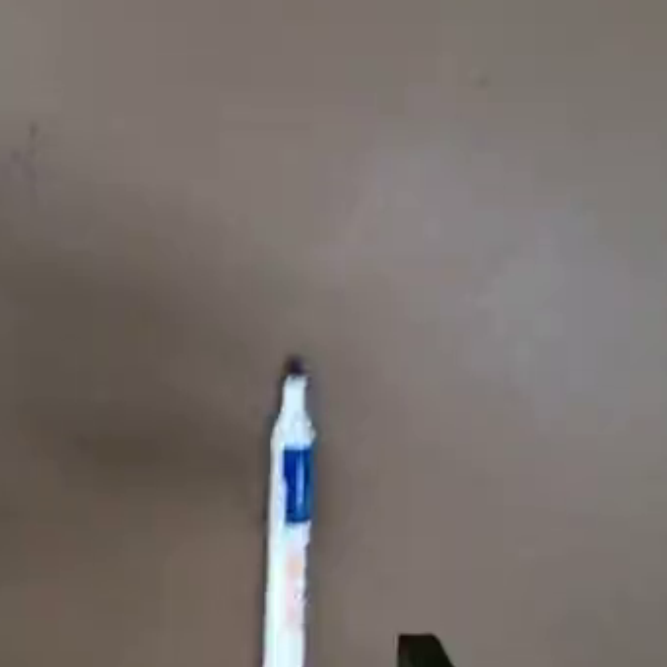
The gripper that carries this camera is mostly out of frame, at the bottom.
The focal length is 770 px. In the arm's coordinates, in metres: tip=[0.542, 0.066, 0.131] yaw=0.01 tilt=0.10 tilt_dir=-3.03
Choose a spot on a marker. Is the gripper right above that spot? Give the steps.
Marker: pixel (285, 547)
Spot straight below the gripper: (234, 480)
Error right in the picture ≈ 0.019 m
Error up in the picture ≈ -0.021 m
Picture right, in the arm's axes = (cos(yaw), sin(yaw)) = (cos(0.01), sin(0.01)) = (1.000, 0.010)
Picture up, in the arm's axes = (-sin(yaw), cos(yaw)) = (-0.010, 1.000)
Move = error right × picture right + error up × picture up = 0.019 × (1.000, 0.010) + (-0.021) × (-0.010, 1.000) = (0.019, -0.021) m
Goal = tip + move = (0.542, 0.066) + (0.019, -0.021) = (0.561, 0.045) m
Distance to move = √(0.019² + (-0.021)²) = 0.028 m
Lined up (within 0.02 m)? 0.028 ≥ 0.02, so no
